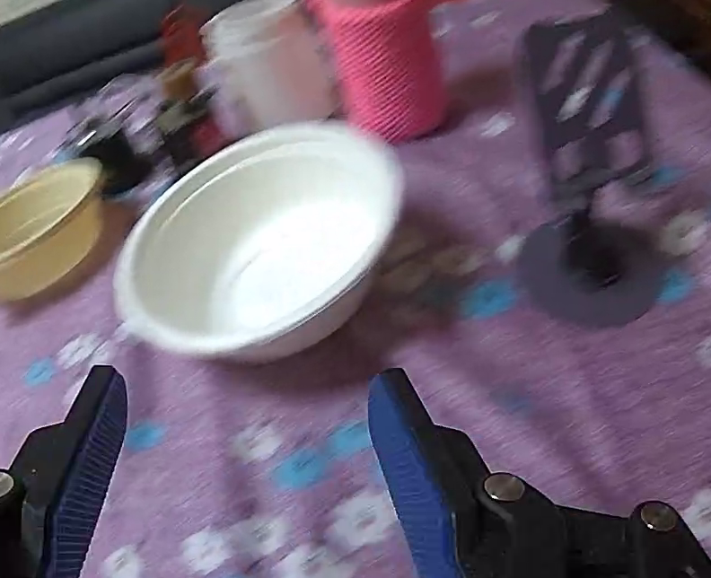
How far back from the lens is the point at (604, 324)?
about 24.7 cm
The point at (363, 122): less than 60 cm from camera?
yep
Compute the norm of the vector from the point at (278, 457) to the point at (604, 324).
about 16.3 cm
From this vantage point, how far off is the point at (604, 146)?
about 22.3 cm
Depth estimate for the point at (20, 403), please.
about 28.5 cm
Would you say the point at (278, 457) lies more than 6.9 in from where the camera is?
yep
